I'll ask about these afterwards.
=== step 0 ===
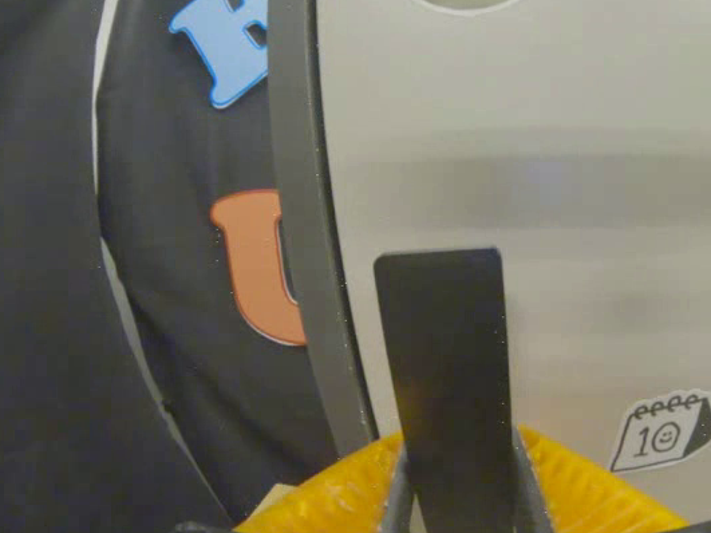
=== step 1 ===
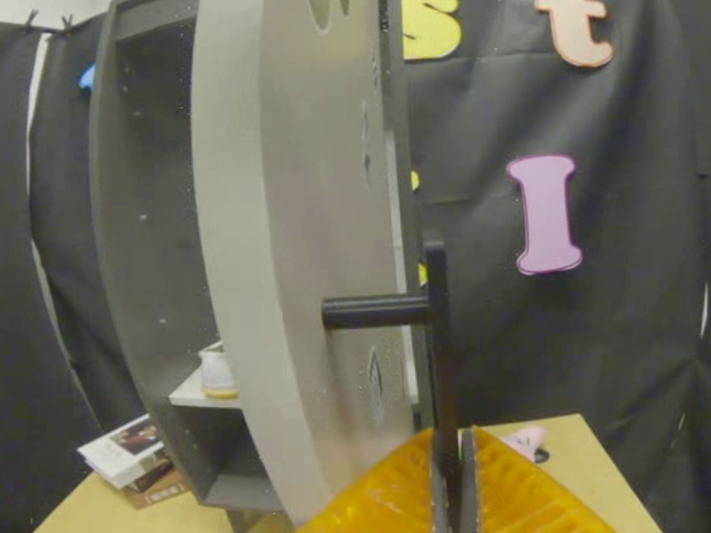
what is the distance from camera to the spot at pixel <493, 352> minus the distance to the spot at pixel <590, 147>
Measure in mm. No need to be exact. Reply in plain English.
The gap is 41 mm.
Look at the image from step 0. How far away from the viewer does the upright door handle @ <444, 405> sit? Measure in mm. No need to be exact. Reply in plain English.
Approximately 114 mm.
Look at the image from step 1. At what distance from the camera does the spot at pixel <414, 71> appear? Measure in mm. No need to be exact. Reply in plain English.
Estimated at 263 mm.
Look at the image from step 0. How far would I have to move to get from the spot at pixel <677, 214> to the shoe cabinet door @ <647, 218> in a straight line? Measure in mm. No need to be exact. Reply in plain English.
roughly 12 mm
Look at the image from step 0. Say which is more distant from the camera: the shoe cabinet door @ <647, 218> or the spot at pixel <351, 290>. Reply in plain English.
The more distant is the spot at pixel <351, 290>.
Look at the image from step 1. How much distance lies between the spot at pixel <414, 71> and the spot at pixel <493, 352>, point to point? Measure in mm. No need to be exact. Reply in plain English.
It's about 233 mm.
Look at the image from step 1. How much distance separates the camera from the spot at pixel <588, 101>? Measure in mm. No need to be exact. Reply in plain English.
Around 243 mm.
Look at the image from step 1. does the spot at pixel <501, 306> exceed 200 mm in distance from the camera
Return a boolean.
True
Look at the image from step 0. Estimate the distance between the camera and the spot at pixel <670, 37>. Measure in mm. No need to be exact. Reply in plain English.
About 97 mm.
